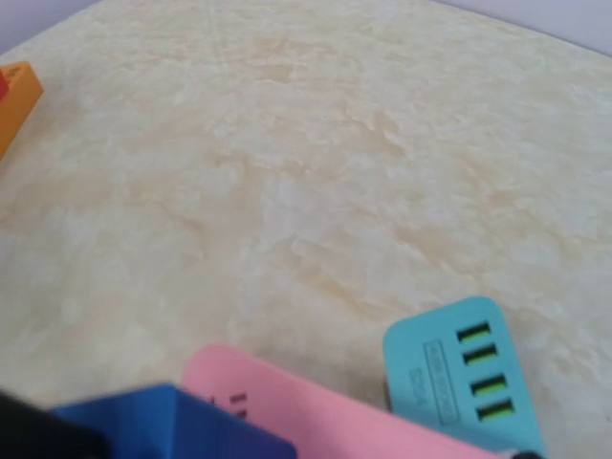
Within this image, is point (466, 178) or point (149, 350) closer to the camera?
point (149, 350)

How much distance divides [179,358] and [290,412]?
0.089 metres

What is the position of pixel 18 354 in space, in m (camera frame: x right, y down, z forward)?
(-0.151, 0.066, 0.234)

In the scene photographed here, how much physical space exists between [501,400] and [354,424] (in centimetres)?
5.3

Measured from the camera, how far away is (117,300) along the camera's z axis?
0.252 m

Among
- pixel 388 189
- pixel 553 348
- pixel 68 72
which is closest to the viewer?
pixel 553 348

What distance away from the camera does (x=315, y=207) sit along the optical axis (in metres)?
0.281

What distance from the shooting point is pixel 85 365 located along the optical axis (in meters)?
0.227

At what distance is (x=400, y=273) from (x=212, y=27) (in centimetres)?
33.7

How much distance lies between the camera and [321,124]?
33.3 cm

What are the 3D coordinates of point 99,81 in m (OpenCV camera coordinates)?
(-0.182, -0.134, 0.412)

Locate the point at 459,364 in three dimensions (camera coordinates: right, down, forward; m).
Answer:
(0.057, 0.049, 0.169)

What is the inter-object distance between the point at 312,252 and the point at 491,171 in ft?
0.405

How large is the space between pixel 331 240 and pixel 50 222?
0.184 metres

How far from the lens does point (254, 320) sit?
0.236 meters

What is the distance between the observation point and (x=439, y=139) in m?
0.310

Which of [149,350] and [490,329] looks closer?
[490,329]

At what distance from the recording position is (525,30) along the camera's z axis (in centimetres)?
40.1

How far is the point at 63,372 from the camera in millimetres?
225

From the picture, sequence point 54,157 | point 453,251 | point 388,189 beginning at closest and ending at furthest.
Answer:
point 453,251 < point 388,189 < point 54,157

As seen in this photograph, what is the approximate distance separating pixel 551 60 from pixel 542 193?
16.3 centimetres

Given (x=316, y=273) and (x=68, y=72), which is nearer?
(x=316, y=273)

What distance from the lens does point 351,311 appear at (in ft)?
0.767
